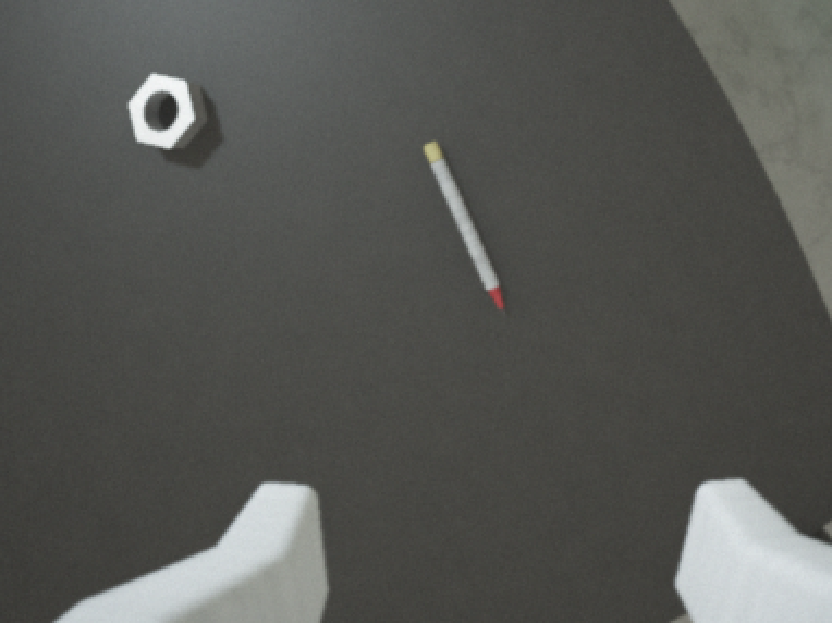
### State the distance between the gripper fingertips and the pen at (x=465, y=221). Use centimetres. No need to be exact.
My estimate: 26 cm.

### how far to the nut at (x=151, y=112) from gripper tips in each direction
Use centimetres. No need to be exact.
18 cm left, 9 cm up and 26 cm forward, relative to the hand.

### sideways + vertical offset from gripper axis to the point at (x=789, y=247)
Use centimetres. No need to be exact.
20 cm right and 0 cm up in the gripper's own frame.

### By how much should the gripper move forward to bring its tips level with the point at (x=789, y=247) (centimetres)? No need to be exact.
Roughly 27 cm ahead of the tips.

### how far left-right is the point at (x=580, y=279) relative to the hand
Use centimetres. No need to be exact.
Looks like 7 cm right.

### How far does the hand have to reach forward to get level with the point at (x=580, y=279) (centimetres)? No need to be exact.
Approx. 27 cm.

